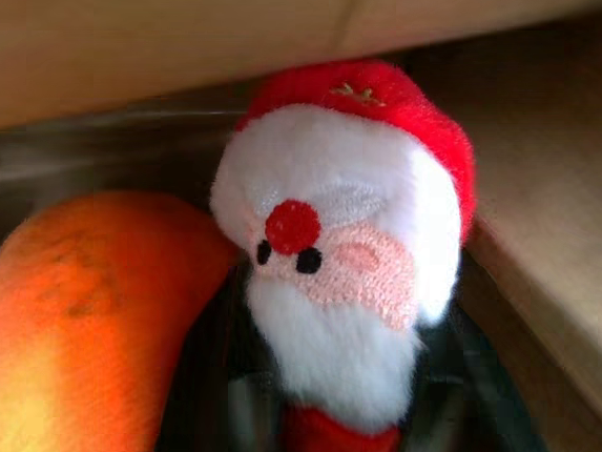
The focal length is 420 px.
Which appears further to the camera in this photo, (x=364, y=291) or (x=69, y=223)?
(x=69, y=223)

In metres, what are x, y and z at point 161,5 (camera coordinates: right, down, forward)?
(-0.021, -0.033, 0.060)

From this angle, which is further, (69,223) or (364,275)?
(69,223)

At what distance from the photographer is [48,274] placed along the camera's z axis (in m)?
0.082

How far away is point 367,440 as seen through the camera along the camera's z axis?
0.065 m

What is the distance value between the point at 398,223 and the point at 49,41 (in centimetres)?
6.2

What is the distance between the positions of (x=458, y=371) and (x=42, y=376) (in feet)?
0.230

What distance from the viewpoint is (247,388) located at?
0.063m

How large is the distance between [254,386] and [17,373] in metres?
0.044

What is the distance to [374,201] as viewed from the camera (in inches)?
2.67

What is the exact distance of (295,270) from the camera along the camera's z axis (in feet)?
0.223

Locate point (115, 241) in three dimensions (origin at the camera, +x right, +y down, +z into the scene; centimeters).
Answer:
(-4.0, 0.3, 8.9)

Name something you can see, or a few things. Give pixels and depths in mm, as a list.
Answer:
- orange toy (75,331): 77 mm
- Santa toy (347,247): 66 mm

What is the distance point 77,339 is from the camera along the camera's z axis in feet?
0.250

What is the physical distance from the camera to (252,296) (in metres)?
0.072

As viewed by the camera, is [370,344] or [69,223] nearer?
[370,344]

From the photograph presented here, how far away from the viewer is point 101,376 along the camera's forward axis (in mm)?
73

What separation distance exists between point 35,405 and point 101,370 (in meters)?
0.011
